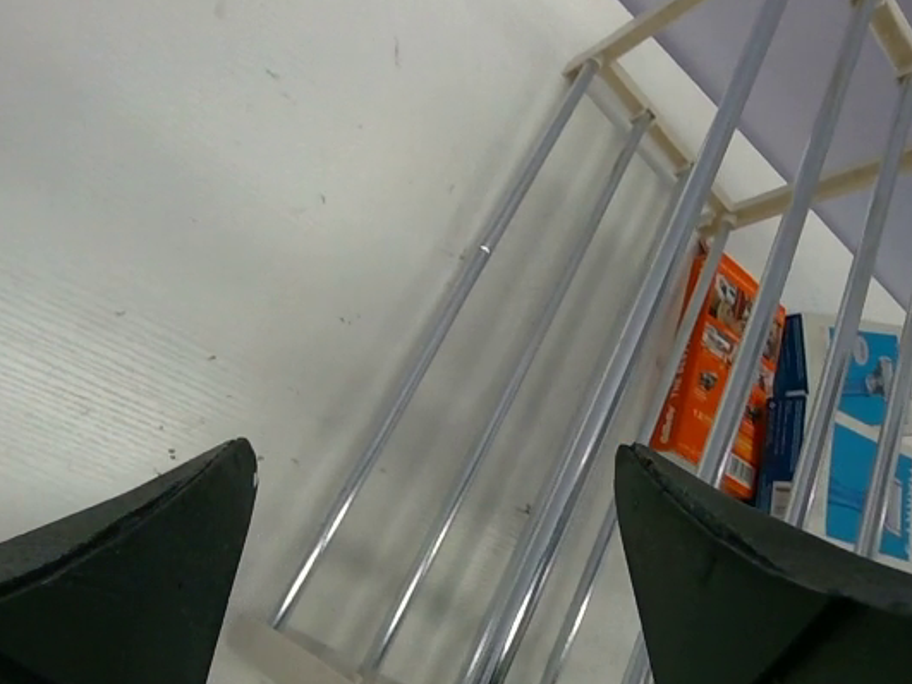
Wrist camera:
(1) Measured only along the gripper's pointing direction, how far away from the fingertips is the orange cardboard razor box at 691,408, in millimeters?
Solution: 219 millimeters.
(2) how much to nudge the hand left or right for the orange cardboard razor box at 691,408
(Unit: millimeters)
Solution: 172 millimeters right.
